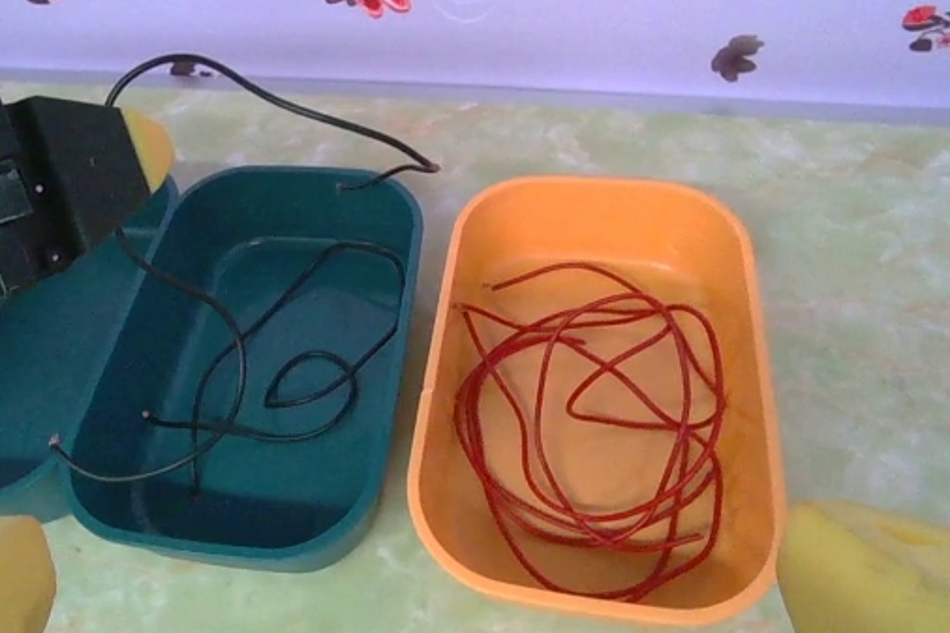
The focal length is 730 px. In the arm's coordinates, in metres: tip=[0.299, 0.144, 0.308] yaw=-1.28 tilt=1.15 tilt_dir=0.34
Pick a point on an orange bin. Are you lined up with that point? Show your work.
Orange bin: at (751, 372)
Going straight down, the gripper lands: below the picture
Error right in the picture ≈ 0.139 m
Error up in the picture ≈ 0.156 m
Picture right, in the arm's axes = (cos(yaw), sin(yaw)) = (cos(-1.28), sin(-1.28)) = (0.287, -0.958)
Picture up, in the arm's axes = (-sin(yaw), cos(yaw)) = (0.958, 0.287)
Move = error right * picture right + error up * picture up = 0.139 * (0.287, -0.958) + 0.156 * (0.958, 0.287) = (0.189, -0.088) m
Target = tip + move = (0.299, 0.144) + (0.189, -0.088) = (0.488, 0.056) m
Distance to move = sqrt(0.189^2 + (-0.088)^2) = 0.208 m
Lined up (within 0.02 m)? 0.208 >= 0.02, so no
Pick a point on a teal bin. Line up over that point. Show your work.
Teal bin: at (413, 209)
Going straight down, the gripper lands: below the picture
Error right in the picture ≈ -0.022 m
Error up in the picture ≈ 0.280 m
Picture right, in the arm's axes = (cos(yaw), sin(yaw)) = (cos(-1.28), sin(-1.28)) = (0.287, -0.958)
Picture up, in the arm's axes = (-sin(yaw), cos(yaw)) = (0.958, 0.287)
Move = error right * picture right + error up * picture up = -0.022 * (0.287, -0.958) + 0.280 * (0.958, 0.287) = (0.262, 0.101) m
Target = tip + move = (0.299, 0.144) + (0.262, 0.101) = (0.561, 0.245) m
Distance to move = sqrt(0.262^2 + 0.101^2) = 0.281 m
Already lined up (within 0.02 m)? 0.281 >= 0.02, so no
